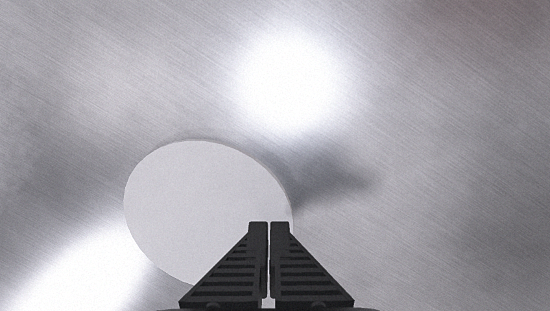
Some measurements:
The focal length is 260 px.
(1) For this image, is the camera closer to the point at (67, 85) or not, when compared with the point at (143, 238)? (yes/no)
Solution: Yes.
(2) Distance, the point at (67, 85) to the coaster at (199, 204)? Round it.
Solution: ~9 cm.
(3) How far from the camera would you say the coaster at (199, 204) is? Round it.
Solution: ~15 cm.
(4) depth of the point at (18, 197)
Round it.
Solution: ~17 cm.
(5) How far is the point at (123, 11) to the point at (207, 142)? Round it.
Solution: ~7 cm.
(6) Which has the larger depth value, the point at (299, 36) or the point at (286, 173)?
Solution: The point at (286, 173).
